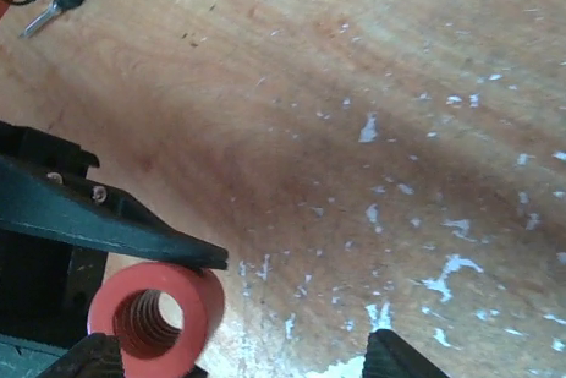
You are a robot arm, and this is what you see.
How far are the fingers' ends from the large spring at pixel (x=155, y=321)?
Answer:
4.6 centimeters
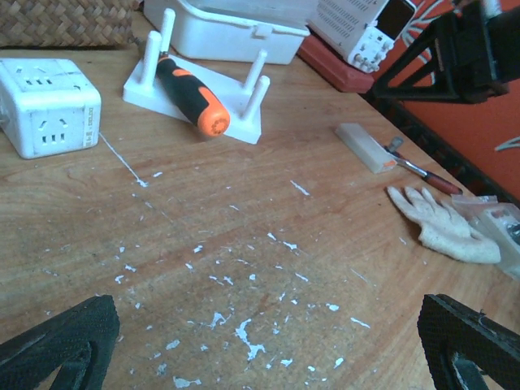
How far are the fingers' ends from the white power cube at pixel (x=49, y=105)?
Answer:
22.2 centimeters
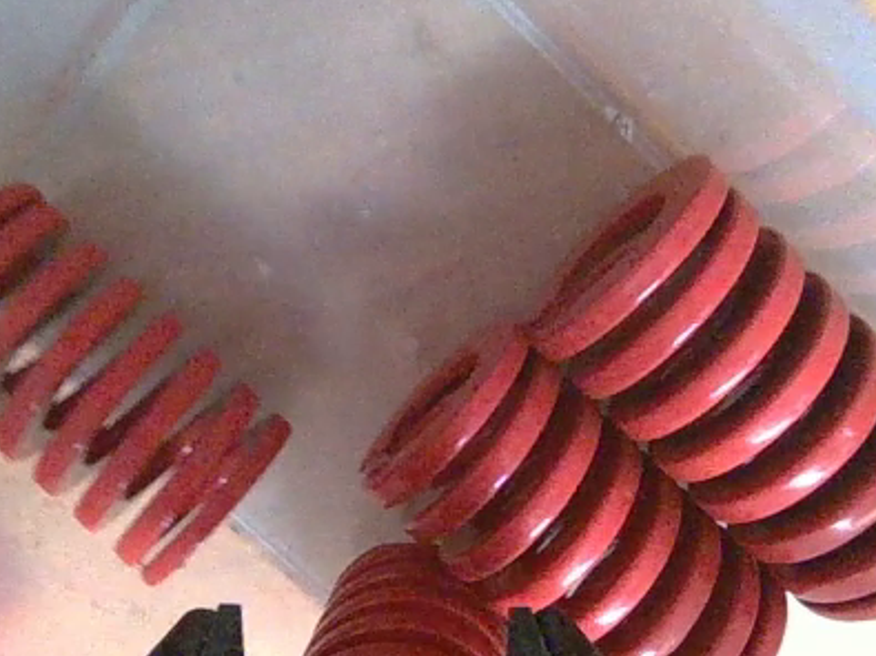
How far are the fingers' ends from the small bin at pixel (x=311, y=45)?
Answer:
7.9 centimeters
